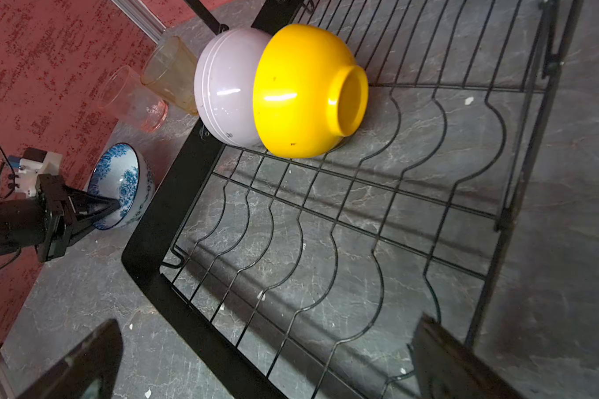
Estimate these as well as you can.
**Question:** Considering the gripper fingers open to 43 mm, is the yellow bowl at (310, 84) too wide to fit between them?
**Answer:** Yes

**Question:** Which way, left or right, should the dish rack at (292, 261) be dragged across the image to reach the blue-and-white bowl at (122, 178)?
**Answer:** Left

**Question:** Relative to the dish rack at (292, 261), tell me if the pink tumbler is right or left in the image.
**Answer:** Left

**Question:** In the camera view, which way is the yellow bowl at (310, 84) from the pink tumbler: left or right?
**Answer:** Right

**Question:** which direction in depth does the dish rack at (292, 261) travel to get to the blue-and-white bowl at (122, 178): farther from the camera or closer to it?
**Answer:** Farther

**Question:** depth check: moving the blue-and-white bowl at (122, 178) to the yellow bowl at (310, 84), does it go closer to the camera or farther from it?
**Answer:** Closer

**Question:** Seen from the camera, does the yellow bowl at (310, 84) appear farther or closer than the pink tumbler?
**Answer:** Closer

